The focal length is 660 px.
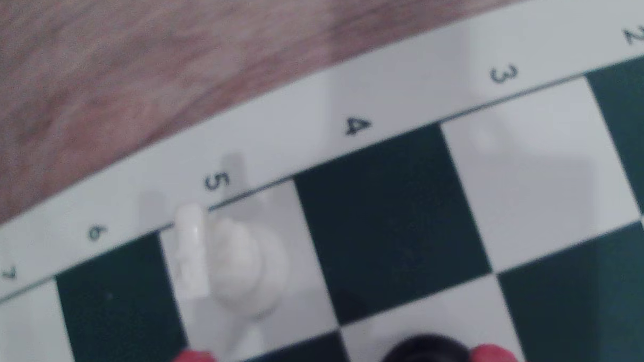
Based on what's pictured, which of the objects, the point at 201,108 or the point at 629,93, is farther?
the point at 201,108

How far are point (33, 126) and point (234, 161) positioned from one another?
0.07 metres

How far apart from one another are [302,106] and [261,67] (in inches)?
0.64

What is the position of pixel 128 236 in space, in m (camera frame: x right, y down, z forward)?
(-0.052, 0.014, 0.166)

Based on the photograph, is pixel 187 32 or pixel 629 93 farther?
pixel 187 32

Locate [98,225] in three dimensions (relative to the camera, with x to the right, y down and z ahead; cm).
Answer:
(-6.2, 1.1, 16.9)

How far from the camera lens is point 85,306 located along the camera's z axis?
6.48 inches

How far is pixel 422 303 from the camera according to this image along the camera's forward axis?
0.15 m

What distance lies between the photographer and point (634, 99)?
14.6 centimetres

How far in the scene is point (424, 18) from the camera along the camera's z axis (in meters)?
0.16

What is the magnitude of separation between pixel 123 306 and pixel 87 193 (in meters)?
0.03

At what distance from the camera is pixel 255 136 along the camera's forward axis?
0.16 metres

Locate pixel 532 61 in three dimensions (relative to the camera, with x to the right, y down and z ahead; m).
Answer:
(0.051, -0.030, 0.154)

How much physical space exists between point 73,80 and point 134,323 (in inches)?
3.00

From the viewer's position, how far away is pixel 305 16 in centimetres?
16.9

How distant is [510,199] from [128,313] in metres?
0.10

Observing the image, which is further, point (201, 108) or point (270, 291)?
point (201, 108)

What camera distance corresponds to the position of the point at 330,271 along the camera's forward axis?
0.501 ft

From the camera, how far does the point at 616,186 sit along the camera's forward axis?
0.469 feet

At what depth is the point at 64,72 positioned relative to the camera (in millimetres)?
184

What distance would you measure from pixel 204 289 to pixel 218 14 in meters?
0.09
